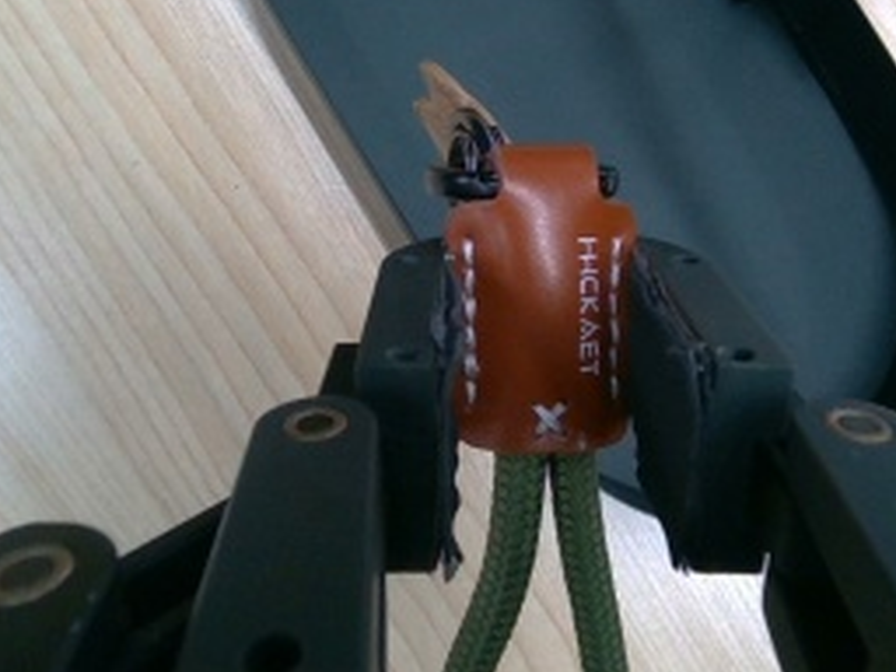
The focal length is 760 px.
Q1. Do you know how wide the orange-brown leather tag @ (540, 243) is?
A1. Roughly 0.020 m.

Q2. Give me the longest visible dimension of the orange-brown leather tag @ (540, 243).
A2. Roughly 0.039 m.

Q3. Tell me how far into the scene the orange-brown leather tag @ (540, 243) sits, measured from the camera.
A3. Roughly 0.095 m.

